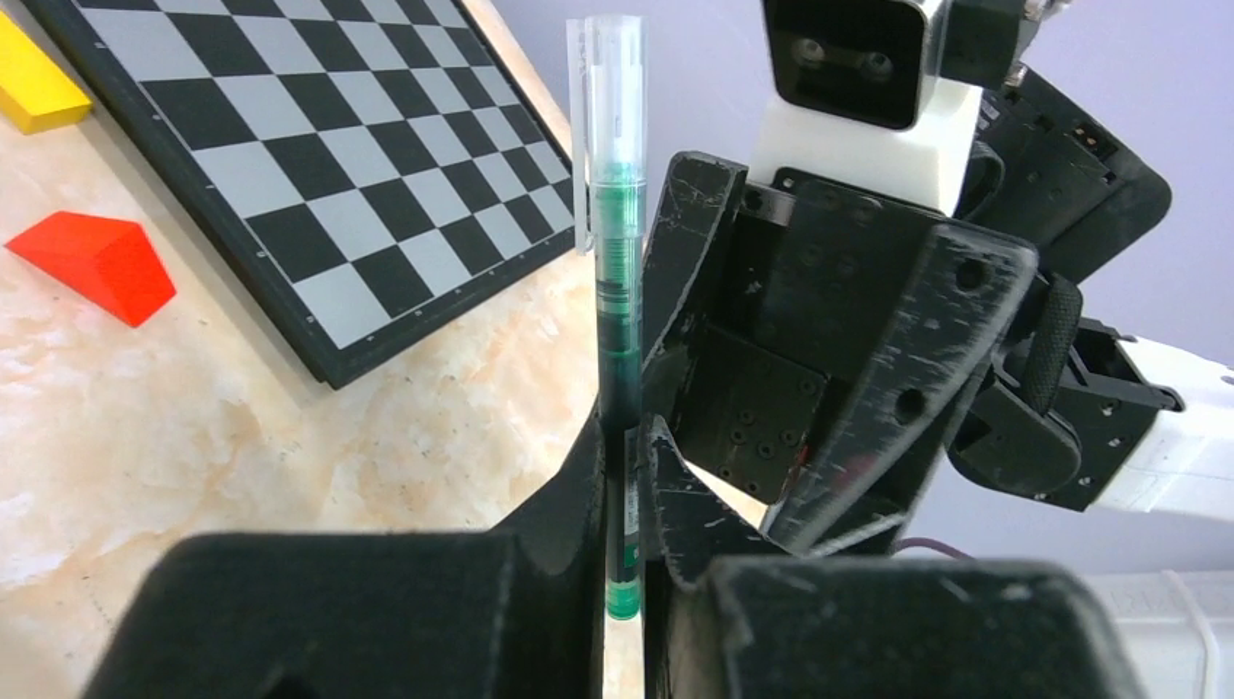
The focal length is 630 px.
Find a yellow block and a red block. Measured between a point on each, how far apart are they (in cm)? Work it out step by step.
Yellow block: pixel (44, 102), depth ≈ 24.7 cm
Red block: pixel (92, 251), depth ≈ 22.8 cm
Gap in the image plane ≈ 7.1 cm
Depth gap = 24.7 − 22.8 = 1.9 cm
Straight-line distance = √(gap in the image plane² + depth gap²) = √(7.1² + 1.9²) = 7.3 cm
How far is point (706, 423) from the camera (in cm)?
20.4
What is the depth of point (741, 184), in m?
0.17
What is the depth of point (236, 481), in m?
0.25
